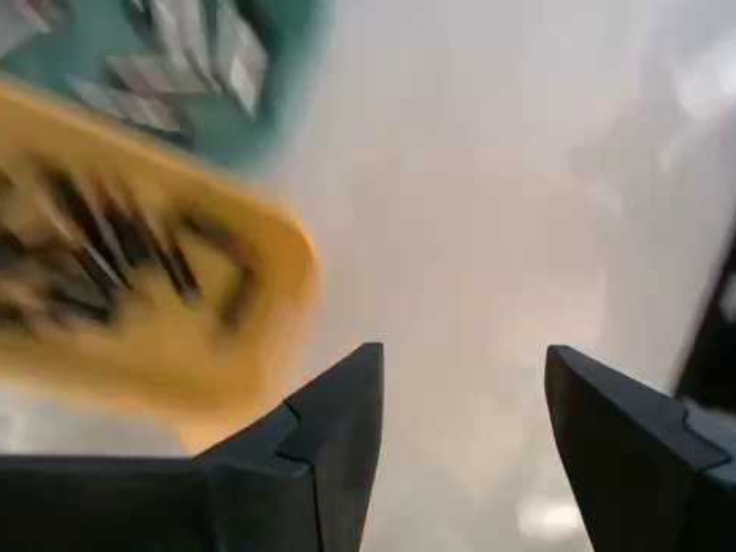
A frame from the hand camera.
Relative to the camera, the point at (x=505, y=442) sits at a depth of 31.3cm.
Out of the point at (x=727, y=144) and the point at (x=399, y=287), the one further from the camera is the point at (x=727, y=144).
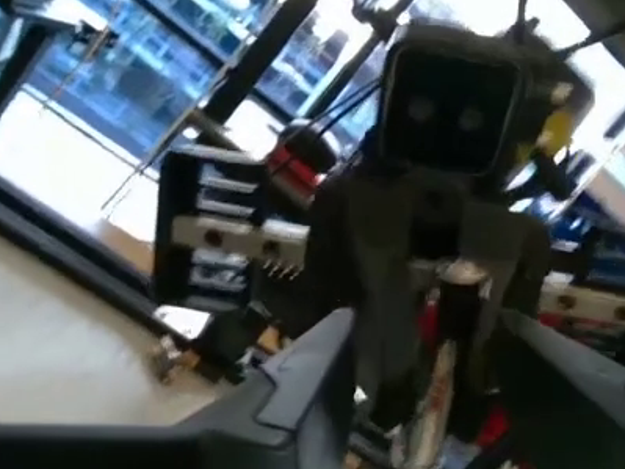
Relative to the camera, the point at (x=502, y=185) sits at a depth of 18.7cm.
Out of the point at (x=444, y=82) and the point at (x=240, y=8), the one further from the camera is the point at (x=240, y=8).
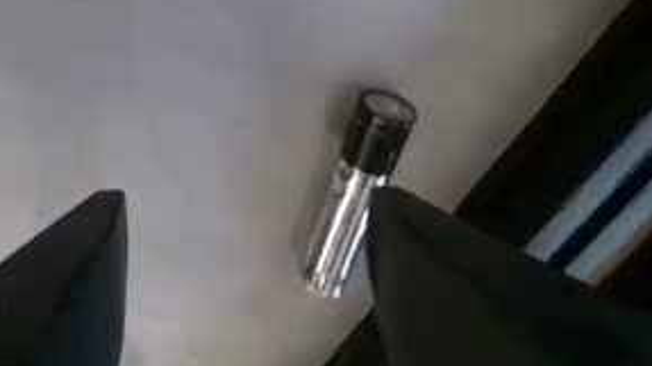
Relative to the camera, the point at (x=89, y=308) sits at a depth of 7.8cm.
Out of the point at (x=519, y=151) and the point at (x=410, y=203), the one further from the camera is the point at (x=519, y=151).
